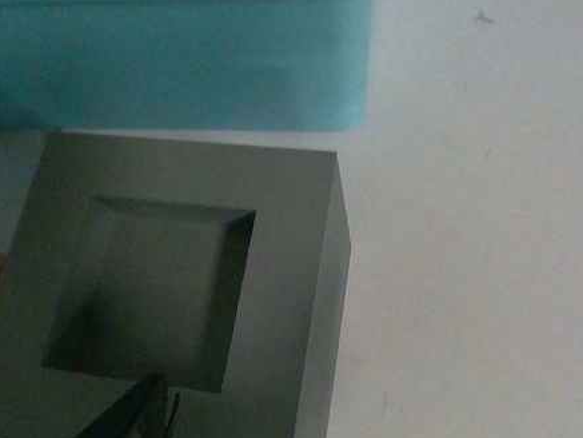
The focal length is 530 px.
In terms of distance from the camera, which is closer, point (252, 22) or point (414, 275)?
point (252, 22)

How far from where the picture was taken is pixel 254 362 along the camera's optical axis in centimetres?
13.3

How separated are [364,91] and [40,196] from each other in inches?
5.28

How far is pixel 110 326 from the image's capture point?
5.95 inches

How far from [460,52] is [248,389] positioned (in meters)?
0.198

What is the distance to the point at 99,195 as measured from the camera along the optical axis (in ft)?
0.518

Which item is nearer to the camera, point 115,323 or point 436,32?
point 115,323

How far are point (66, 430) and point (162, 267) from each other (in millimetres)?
50

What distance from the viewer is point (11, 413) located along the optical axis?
136mm

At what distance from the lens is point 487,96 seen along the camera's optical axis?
0.245 metres

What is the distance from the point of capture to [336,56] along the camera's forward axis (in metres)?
0.194

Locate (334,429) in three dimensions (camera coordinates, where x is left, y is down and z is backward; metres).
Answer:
(-0.017, 0.082, -0.200)

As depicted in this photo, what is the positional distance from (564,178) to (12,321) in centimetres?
21.4

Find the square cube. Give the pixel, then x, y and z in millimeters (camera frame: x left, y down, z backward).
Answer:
(179, 286), at (32, 19, -153)

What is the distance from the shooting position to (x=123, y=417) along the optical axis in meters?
0.084

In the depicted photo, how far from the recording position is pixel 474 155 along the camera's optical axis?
235mm

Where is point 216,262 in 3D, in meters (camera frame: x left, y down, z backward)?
(0.021, 0.013, -0.155)
